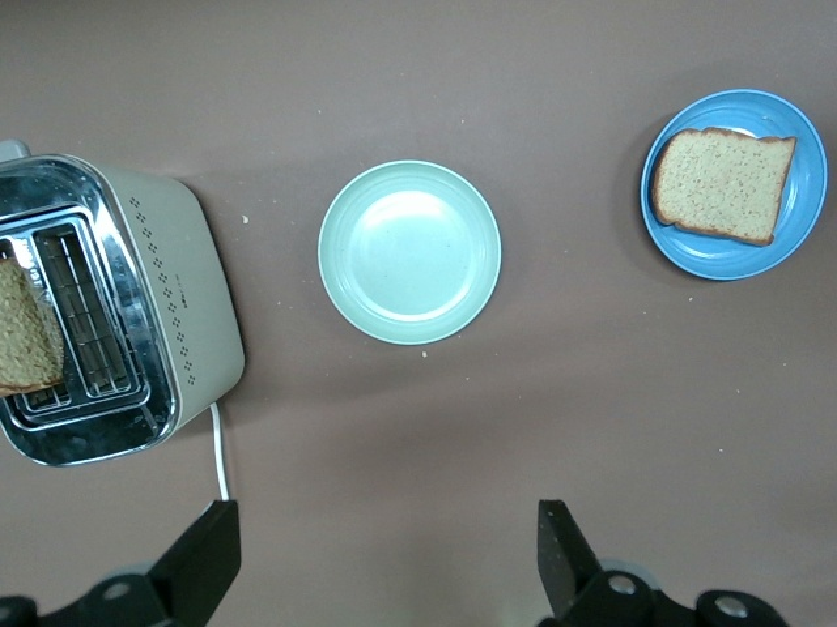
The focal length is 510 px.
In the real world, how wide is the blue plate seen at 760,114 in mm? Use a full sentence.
The true width of the blue plate seen at 760,114 is 201 millimetres.
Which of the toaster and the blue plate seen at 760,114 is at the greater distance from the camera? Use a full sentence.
Of the toaster and the blue plate seen at 760,114, the one farther from the camera is the blue plate.
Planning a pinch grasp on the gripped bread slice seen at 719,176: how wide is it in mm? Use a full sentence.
The gripped bread slice seen at 719,176 is approximately 137 millimetres in width.
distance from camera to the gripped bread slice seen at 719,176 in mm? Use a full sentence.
Seen from the camera, the gripped bread slice seen at 719,176 lies at a depth of 538 millimetres.
